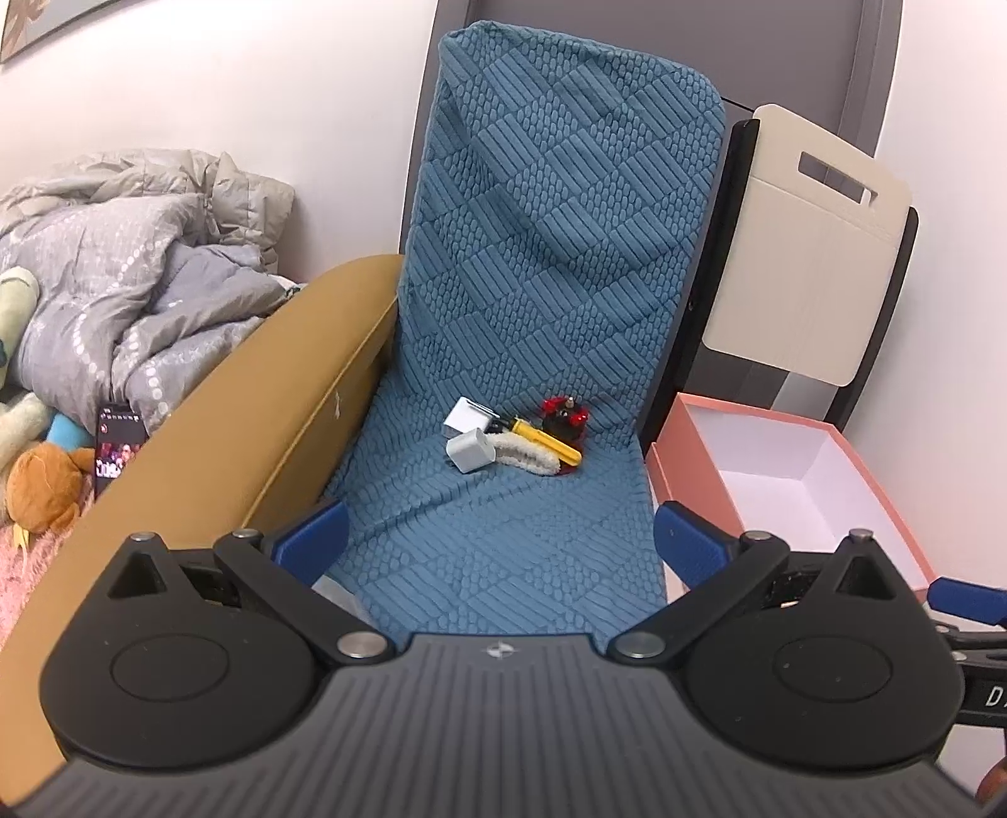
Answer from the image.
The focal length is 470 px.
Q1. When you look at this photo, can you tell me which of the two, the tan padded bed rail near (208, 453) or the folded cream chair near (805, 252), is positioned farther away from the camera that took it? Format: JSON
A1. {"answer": "folded cream chair"}

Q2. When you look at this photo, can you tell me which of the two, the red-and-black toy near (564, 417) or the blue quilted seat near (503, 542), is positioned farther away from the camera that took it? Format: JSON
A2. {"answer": "red-and-black toy"}

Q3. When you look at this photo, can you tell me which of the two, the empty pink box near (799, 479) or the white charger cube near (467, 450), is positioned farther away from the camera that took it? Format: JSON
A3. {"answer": "empty pink box"}

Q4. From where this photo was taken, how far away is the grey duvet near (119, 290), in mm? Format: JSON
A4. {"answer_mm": 455}

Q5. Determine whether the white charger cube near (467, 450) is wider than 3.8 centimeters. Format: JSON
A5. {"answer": true}

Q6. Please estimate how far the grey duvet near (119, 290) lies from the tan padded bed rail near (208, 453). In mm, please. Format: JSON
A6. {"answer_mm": 367}

